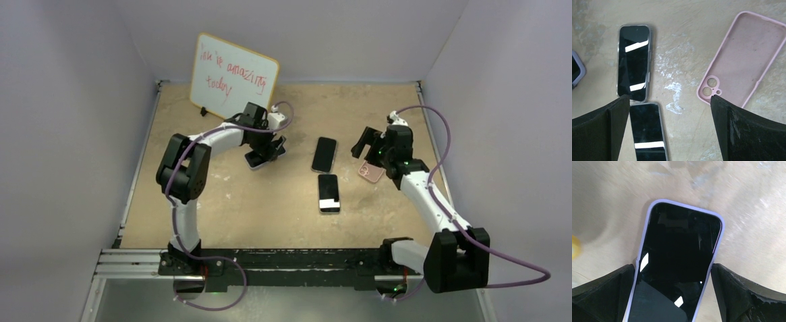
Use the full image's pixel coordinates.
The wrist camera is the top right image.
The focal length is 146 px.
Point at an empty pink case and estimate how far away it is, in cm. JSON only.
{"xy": [744, 58], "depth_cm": 22.4}
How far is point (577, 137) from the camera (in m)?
0.066
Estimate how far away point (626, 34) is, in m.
0.286
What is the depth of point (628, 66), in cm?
29.2
